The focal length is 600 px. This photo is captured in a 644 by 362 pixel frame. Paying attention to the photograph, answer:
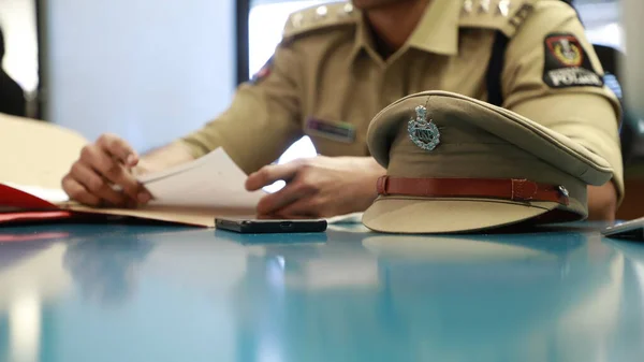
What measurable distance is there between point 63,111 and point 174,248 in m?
1.35

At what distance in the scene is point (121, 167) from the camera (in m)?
0.75

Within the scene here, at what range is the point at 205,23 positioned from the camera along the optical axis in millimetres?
2014

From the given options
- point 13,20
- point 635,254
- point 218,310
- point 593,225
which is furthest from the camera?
point 13,20

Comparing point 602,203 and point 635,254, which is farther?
point 602,203

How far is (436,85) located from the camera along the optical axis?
875mm

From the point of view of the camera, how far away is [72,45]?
1.62m

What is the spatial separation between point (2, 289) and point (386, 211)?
0.32 m

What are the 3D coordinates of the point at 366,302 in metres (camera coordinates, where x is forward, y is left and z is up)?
(0.23, -0.02, -0.05)

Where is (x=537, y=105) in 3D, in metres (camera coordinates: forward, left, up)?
(0.73, -0.26, 0.09)

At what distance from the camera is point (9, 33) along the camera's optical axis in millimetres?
1478

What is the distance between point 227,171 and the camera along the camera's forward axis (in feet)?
2.14

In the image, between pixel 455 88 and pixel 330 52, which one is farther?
pixel 330 52

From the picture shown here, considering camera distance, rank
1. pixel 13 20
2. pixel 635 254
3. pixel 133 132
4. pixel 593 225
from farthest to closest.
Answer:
pixel 133 132, pixel 13 20, pixel 593 225, pixel 635 254

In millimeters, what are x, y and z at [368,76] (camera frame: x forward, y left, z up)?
(970, -76, 169)

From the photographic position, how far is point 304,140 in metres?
1.23

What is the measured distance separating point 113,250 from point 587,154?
370 mm

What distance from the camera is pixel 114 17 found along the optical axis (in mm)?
1737

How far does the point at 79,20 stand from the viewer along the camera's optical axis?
1638 mm

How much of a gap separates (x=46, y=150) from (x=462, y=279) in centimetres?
96

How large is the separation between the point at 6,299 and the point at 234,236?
255mm

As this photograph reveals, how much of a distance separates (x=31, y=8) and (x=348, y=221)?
1280mm

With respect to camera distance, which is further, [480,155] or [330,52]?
[330,52]
